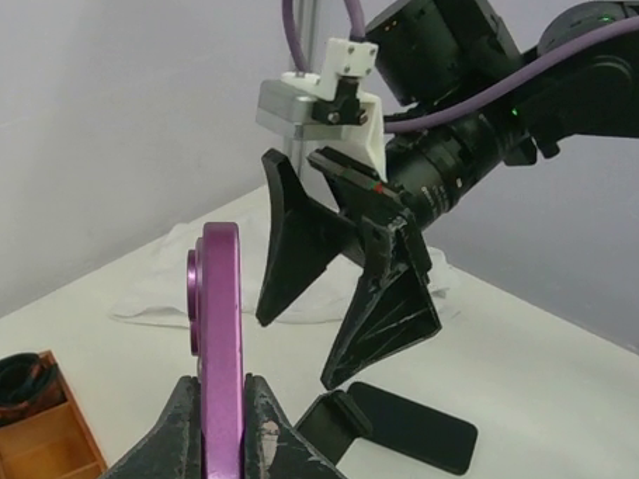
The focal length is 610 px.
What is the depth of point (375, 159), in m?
0.34
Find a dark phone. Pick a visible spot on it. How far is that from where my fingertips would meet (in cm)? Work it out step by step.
Where the fingertips would meet: pixel (226, 389), depth: about 14.9 cm
Dark phone: pixel (420, 431), depth: about 65.7 cm
Ahead = object depth - fingertip depth = 65.7 - 14.9 = 50.8 cm
Right of the fingertips: about 20.4 cm
Down from the fingertips: about 10.9 cm
Distance = sqrt(ahead^2 + right^2 + down^2) = sqrt(50.8^2 + 20.4^2 + 10.9^2) = 55.8 cm
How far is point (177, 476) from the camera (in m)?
0.09
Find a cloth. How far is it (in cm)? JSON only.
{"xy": [152, 305], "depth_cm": 80.9}
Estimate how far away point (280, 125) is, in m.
0.33
